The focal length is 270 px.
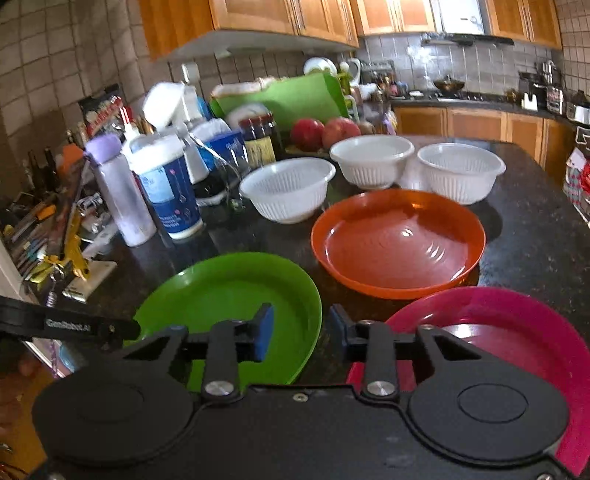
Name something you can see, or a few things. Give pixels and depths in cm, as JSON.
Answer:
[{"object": "orange plate", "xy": [398, 239], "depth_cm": 30.2}, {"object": "pink plate", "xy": [516, 332], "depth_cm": 16.5}, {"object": "green plate", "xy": [236, 295], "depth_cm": 27.5}]

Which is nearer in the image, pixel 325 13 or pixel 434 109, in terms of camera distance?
pixel 325 13

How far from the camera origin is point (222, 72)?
1178mm

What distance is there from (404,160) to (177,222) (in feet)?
1.174

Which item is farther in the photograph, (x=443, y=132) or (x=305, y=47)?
(x=443, y=132)

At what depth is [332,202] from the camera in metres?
0.415

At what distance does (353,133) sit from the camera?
0.525 meters

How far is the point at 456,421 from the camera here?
0.040 m

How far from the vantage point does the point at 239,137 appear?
0.534m

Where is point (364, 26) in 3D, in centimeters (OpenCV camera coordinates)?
(62.3, -217.8, 209.9)

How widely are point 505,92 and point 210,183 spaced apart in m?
3.342

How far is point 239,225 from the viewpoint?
0.413 metres

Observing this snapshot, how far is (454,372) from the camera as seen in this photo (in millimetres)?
57

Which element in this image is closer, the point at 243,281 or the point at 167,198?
the point at 243,281

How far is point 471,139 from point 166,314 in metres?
0.728

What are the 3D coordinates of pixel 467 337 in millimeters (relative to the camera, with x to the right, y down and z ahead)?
(129, 74, 179)

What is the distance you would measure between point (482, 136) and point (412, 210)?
2537mm

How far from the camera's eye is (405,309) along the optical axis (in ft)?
0.635
